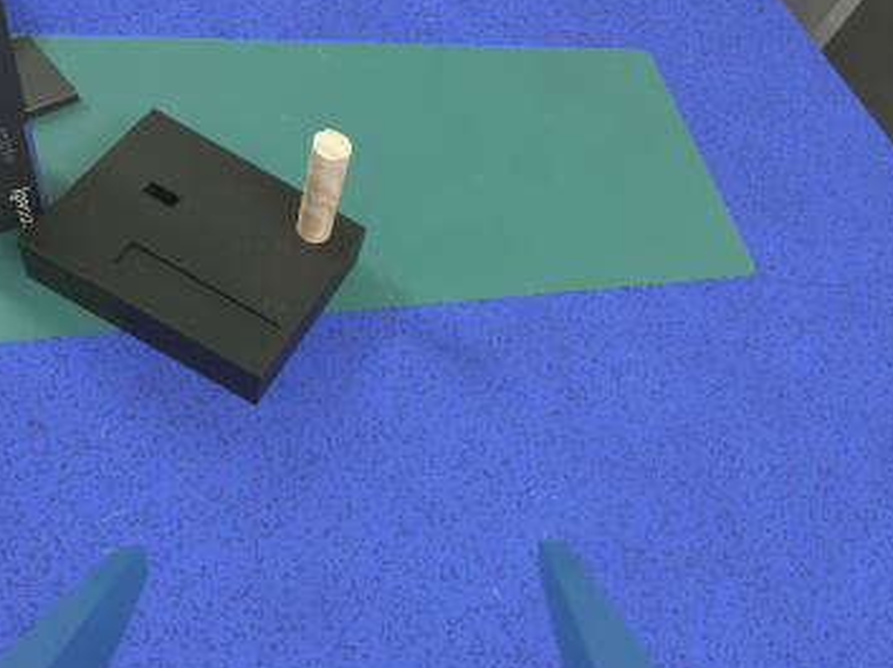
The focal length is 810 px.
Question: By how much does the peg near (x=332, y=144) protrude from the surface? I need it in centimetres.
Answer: 6 cm

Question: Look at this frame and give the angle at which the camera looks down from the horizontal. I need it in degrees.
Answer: 55°

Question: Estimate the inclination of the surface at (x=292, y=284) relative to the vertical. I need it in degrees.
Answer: 90°

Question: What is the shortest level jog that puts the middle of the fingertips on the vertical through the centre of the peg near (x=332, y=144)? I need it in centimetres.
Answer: 23 cm

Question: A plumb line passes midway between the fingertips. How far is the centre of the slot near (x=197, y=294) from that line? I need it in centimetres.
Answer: 19 cm

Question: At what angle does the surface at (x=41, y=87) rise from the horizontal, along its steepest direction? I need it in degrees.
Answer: 1°

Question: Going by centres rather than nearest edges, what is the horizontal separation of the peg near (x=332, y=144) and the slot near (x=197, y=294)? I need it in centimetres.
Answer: 7 cm

